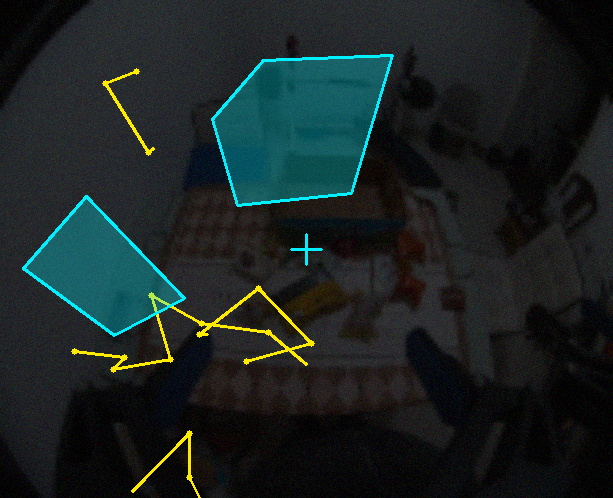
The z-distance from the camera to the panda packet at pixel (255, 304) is fifty-one centimetres.
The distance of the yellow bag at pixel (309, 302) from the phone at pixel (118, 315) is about fifty-five centimetres.
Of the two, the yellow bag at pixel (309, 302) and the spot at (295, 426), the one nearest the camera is the yellow bag at pixel (309, 302).
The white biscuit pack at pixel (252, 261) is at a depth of fifty-eight centimetres.
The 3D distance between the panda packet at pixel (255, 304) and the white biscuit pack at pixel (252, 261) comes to twelve centimetres.
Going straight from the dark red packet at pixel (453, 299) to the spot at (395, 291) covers seventeen centimetres.
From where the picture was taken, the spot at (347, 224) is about fifty-four centimetres away.
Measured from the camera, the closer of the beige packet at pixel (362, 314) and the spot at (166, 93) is the beige packet at pixel (362, 314).
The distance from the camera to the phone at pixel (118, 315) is fifty centimetres.
